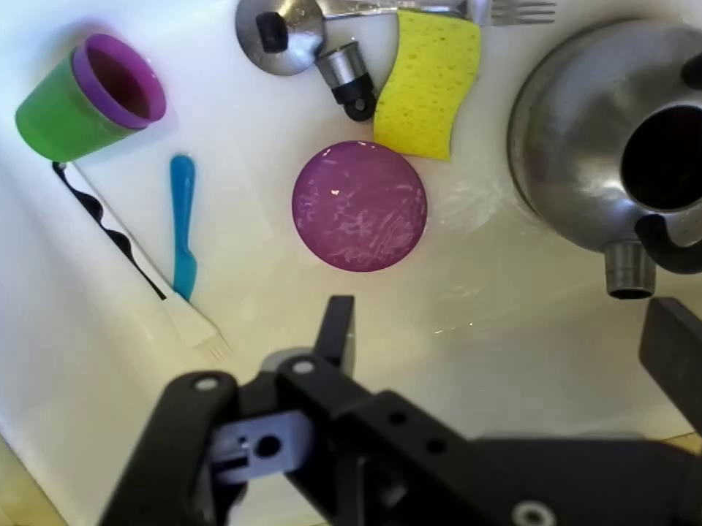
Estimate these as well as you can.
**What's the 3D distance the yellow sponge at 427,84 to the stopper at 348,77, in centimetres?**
6.7 cm

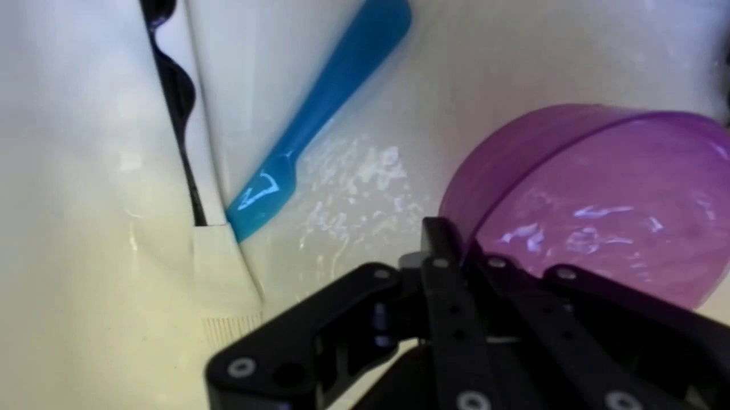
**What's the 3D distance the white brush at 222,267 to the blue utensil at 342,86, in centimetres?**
12.0 cm

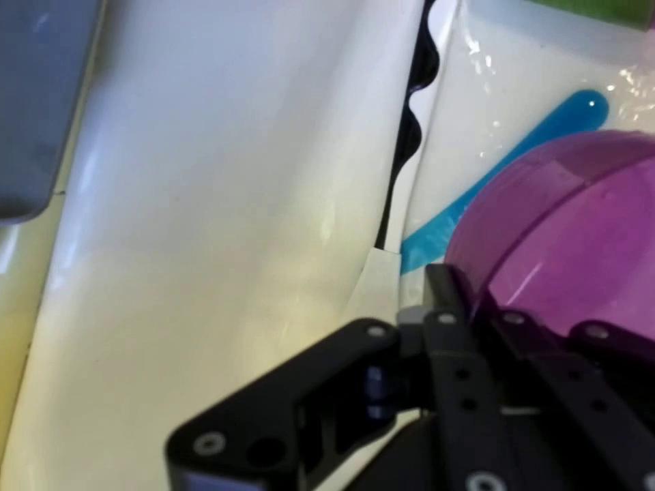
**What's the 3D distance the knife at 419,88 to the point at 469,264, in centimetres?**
17.3 cm

